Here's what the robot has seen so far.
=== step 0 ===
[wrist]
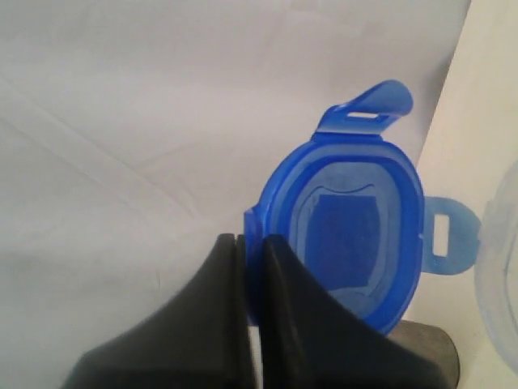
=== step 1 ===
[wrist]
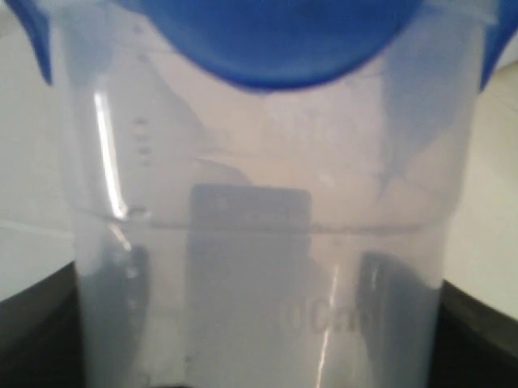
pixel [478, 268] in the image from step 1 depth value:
0.24 metres.
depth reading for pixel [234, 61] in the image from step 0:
0.41 metres.
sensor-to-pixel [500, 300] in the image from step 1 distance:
0.25 metres.
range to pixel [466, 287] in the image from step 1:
0.26 metres.
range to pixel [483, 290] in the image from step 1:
0.25 metres.
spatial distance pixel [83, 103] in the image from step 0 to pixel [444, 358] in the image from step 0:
0.41 metres.
